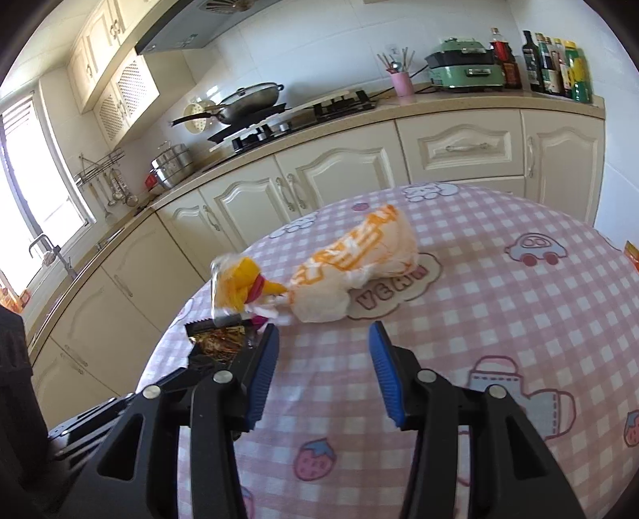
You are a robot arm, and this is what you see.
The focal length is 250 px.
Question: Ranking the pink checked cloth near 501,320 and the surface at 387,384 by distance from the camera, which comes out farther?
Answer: pink checked cloth near 501,320

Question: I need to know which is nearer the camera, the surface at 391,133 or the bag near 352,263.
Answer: bag near 352,263

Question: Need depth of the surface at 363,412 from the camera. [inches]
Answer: 5.4

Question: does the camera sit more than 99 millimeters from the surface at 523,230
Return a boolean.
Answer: true

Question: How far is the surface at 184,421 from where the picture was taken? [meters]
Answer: 0.063

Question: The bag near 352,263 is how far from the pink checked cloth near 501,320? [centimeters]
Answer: 12.9

